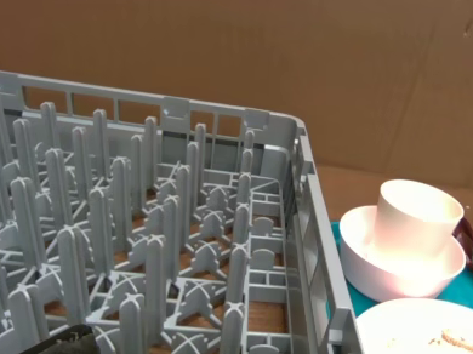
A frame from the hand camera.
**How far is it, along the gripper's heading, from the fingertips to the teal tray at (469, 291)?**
approx. 249 mm

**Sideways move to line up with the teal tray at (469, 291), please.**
184 mm to the right

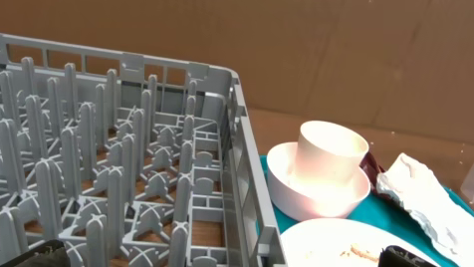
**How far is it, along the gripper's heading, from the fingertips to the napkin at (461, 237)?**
approx. 201 mm

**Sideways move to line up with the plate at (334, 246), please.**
110 mm to the right

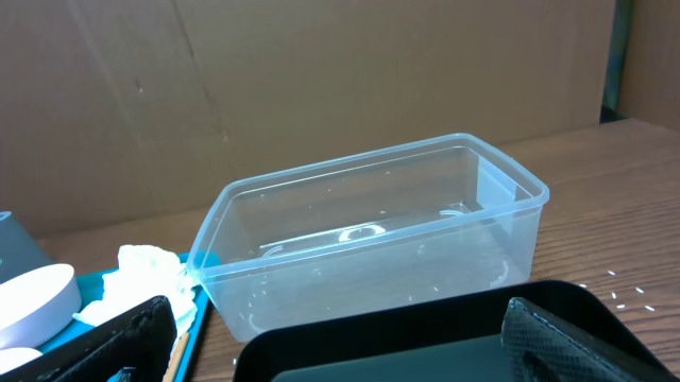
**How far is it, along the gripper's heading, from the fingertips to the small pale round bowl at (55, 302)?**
approx. 214 mm

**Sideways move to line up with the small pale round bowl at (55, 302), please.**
309 mm to the left

